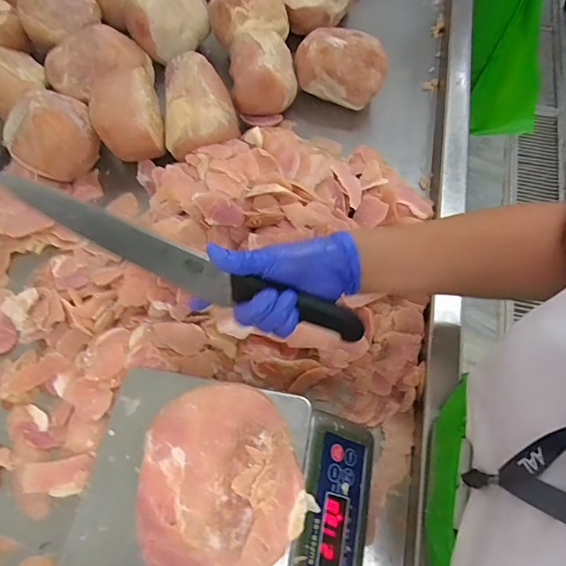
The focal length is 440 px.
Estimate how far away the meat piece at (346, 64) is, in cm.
69.2
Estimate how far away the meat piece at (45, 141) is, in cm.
62.4
